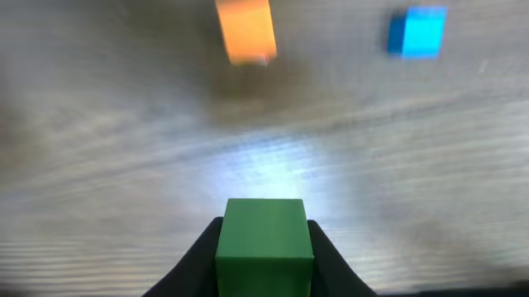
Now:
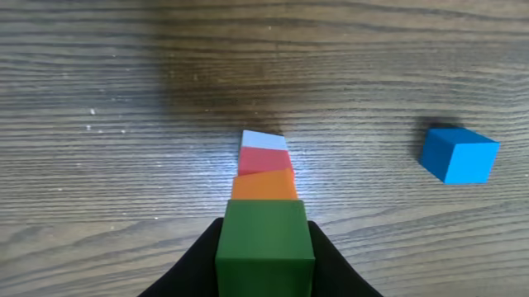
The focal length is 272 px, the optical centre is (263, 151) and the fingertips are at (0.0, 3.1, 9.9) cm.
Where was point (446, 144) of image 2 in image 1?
[400, 19]
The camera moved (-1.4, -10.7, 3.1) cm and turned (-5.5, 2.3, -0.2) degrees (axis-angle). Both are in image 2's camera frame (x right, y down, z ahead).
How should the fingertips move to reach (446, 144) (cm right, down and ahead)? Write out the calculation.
In image 1: (400, 19)
Lens distortion: small
Corrected for the turn = (400, 19) rotated by (5.5, -2.3, 0.2) degrees = (394, -11)
Parallax in y = -11 - 144 = -155 px
Pixels from centre = -11 - 151 = -162 px
Depth = (focal length * move down - pixels from centre * move ahead) / parallax = (272 * (-10.7) - (-162) * 3.1) / (-155) = (-2910.4 - (-502.2)) / (-155) = -2408.2 / (-155) = 15.5 cm
Right of the camera ~ 10.6 cm
Down from the camera ~ -0.4 cm
Offset = (right, down, depth) - fingertips = (10.6, -0.4, 15.5) - (0.0, 3.1, 9.9) = (10.6, -3.5, 5.6) cm
Between the fingers? no
